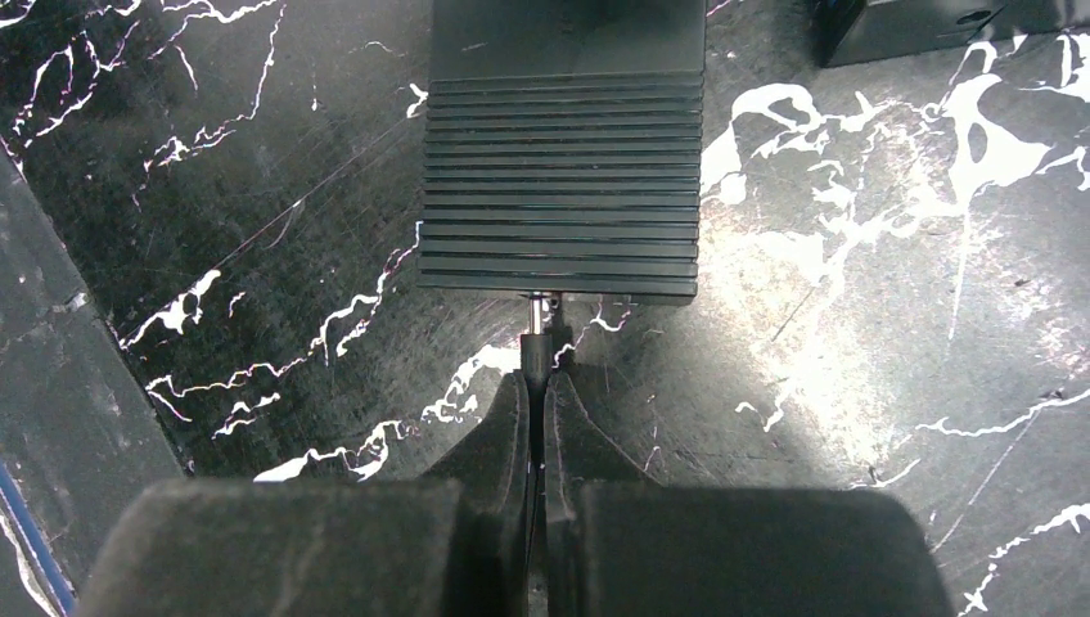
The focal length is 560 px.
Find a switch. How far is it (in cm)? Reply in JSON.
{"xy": [562, 167], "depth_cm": 12.9}
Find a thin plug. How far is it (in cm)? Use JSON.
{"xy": [540, 337], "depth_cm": 13.7}
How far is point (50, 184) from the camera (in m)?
0.189
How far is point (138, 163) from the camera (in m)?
0.183
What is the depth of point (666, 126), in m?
0.125
